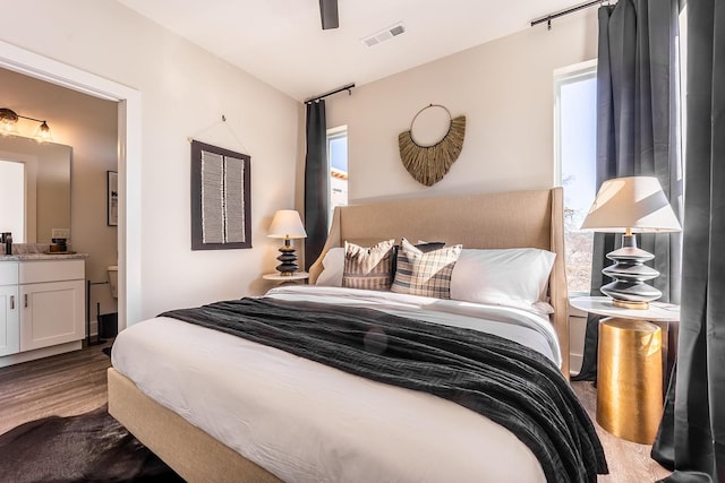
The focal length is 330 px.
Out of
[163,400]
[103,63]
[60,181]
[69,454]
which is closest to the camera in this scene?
[163,400]

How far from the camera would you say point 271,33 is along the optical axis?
2.67 metres

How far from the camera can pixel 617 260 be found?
6.07 ft

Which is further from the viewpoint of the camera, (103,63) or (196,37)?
(196,37)

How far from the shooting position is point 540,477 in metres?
0.66

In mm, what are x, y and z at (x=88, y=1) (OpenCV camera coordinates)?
(-1854, -1628, 2209)

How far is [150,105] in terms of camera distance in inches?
100

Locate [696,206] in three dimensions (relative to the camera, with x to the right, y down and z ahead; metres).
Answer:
(1.30, -0.14, 1.27)

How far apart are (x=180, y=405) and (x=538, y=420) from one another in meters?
1.13

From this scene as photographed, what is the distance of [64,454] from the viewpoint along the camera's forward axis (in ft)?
5.05

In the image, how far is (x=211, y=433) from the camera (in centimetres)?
103

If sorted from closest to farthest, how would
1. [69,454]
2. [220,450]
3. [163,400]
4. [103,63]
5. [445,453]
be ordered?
[445,453] → [220,450] → [163,400] → [69,454] → [103,63]

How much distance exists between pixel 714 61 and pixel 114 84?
3.25m

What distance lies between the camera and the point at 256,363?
42.6 inches

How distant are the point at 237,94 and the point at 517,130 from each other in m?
2.61

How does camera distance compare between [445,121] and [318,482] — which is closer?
[318,482]

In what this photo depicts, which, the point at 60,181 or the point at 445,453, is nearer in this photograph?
the point at 445,453

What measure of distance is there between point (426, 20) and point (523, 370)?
259 cm

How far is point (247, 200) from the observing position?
131 inches

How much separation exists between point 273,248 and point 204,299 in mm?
938

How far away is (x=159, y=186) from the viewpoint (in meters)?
2.61

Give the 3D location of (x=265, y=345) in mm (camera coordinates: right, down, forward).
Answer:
(-366, 394, 1233)

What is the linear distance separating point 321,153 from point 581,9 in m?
2.50
